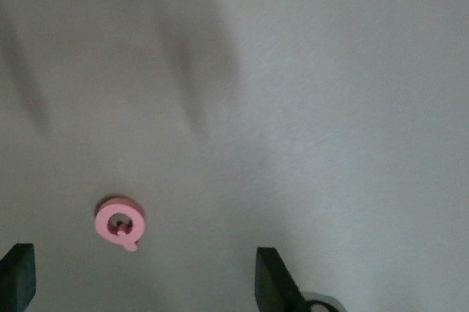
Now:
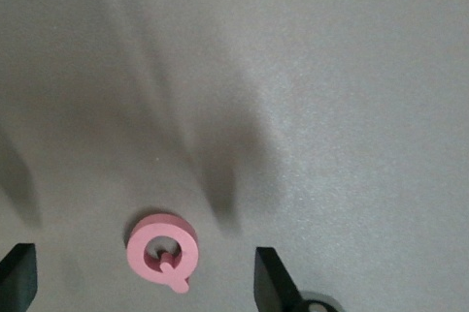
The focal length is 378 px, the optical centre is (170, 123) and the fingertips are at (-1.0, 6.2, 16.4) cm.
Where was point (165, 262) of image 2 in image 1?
[122, 230]
